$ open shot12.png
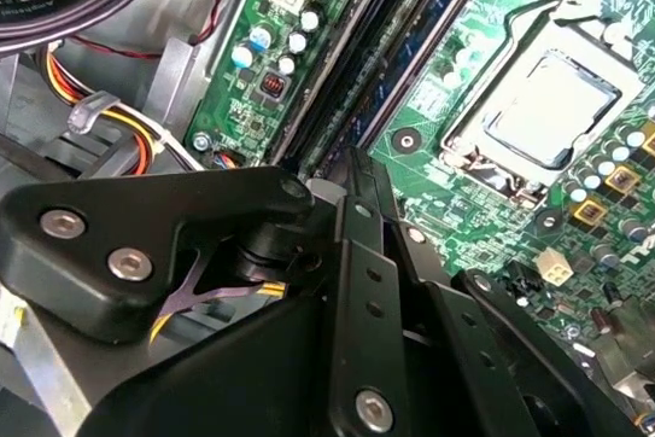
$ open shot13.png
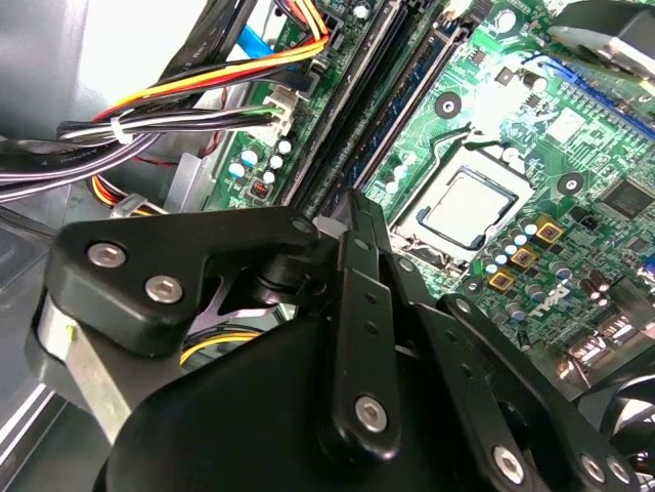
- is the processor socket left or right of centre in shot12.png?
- Right
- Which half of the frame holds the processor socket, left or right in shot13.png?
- Right
